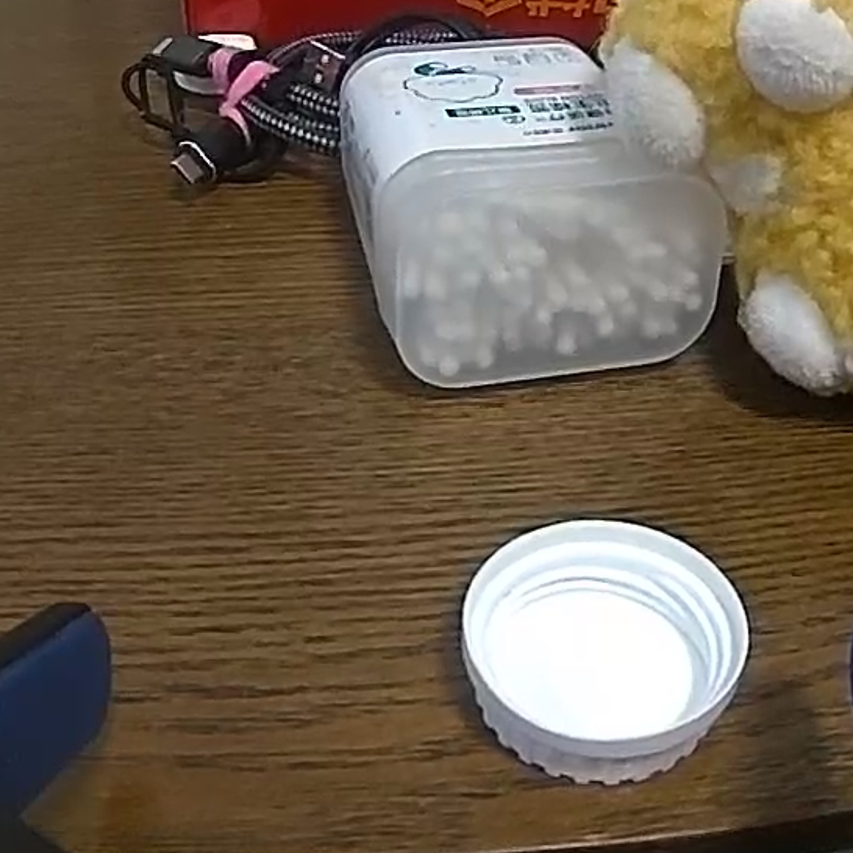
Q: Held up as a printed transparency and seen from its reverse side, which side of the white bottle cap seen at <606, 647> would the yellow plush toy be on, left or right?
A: Left
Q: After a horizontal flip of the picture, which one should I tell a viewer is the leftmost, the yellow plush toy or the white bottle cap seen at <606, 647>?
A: The yellow plush toy
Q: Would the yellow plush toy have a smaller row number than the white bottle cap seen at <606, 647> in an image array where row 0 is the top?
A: Yes
